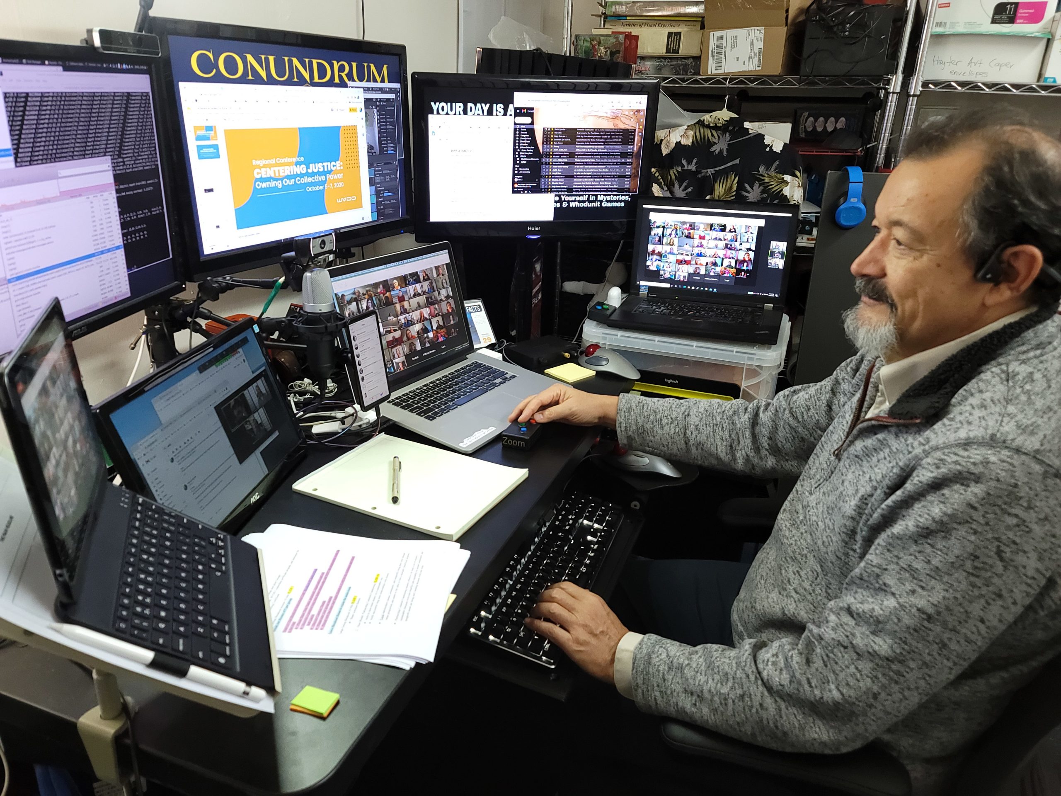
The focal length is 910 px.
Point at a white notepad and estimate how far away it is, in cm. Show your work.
Pixel: (423, 485)
Opposite edges: (300, 479), (514, 487)
Size in pixels = √((514 - 300)² + (487 - 479)²) = 214 px
Physical size ≈ 29.1 cm
Depth = focal length × physical size / size in pixels = 910 × 29.1 / 214 = 123.7 cm
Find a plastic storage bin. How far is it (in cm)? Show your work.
Pixel: (699, 358)
Opposite edges: (582, 338), (780, 368)
Size in pixels = √((780 - 582)² + (368 - 338)²) = 200 px
Physical size ≈ 42.2 cm
Depth = focal length × physical size / size in pixels = 910 × 42.2 / 200 = 192.0 cm
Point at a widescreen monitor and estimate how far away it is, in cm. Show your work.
Pixel: (283, 140)
Opposite edges: (167, 85), (411, 200)
Size in pixels = √((411 - 167)² + (200 - 85)²) = 270 px
Physical size ≈ 42.5 cm
Depth = focal length × physical size / size in pixels = 910 × 42.5 / 270 = 143.2 cm
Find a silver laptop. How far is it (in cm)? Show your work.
Pixel: (432, 349)
Opposite edges: (374, 258), (491, 438)
Size in pixels = √((491 - 374)² + (438 - 258)²) = 215 px
Physical size ≈ 35.8 cm
Depth = focal length × physical size / size in pixels = 910 × 35.8 / 215 = 151.5 cm
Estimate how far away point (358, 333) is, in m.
1.33
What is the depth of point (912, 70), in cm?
236.2
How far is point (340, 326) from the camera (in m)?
1.31
